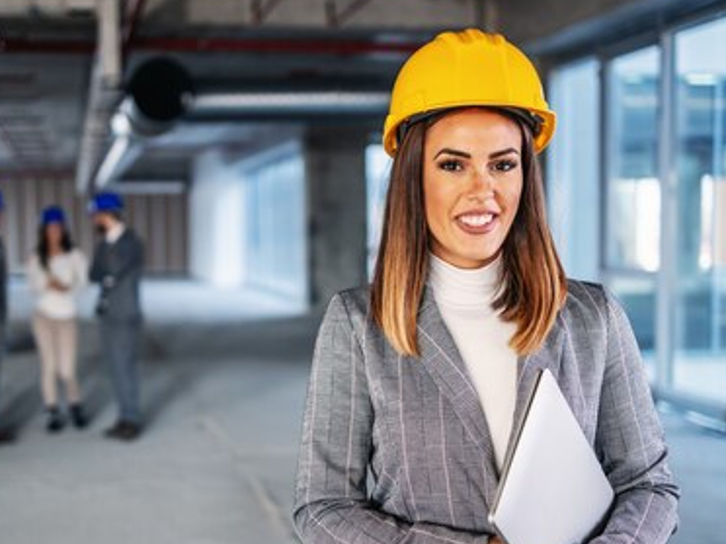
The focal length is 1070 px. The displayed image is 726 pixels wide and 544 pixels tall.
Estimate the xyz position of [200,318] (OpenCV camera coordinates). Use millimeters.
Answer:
(-2667, 766, 17354)

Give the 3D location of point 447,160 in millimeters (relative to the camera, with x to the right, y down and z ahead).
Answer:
(111, -146, 1423)

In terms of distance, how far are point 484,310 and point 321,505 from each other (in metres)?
0.34

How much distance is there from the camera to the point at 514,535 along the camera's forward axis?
124 cm

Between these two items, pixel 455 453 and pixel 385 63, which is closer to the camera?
pixel 455 453

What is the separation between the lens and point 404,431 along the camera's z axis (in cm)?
139

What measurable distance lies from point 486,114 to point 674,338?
7.90 metres

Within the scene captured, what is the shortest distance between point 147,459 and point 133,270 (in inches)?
56.4

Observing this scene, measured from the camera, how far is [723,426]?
7967 millimetres

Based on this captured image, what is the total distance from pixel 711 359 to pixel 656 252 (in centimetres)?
102

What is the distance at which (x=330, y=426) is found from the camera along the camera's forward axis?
4.64 ft

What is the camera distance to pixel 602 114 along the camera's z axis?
9.92 m

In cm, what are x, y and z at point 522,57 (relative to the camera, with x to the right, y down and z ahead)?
(21, -29, 145)

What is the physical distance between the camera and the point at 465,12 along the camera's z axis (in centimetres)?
1097

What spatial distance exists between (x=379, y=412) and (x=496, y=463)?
0.16 metres

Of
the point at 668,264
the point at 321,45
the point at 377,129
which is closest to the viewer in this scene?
the point at 668,264

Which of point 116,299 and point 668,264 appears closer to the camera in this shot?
point 116,299

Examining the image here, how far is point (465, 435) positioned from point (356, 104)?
10989mm

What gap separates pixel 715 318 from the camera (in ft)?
29.3

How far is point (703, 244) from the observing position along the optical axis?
878 cm

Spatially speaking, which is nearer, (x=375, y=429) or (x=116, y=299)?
(x=375, y=429)

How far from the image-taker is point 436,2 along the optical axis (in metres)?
10.9

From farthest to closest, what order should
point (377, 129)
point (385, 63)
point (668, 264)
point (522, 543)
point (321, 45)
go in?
point (377, 129) → point (385, 63) → point (321, 45) → point (668, 264) → point (522, 543)
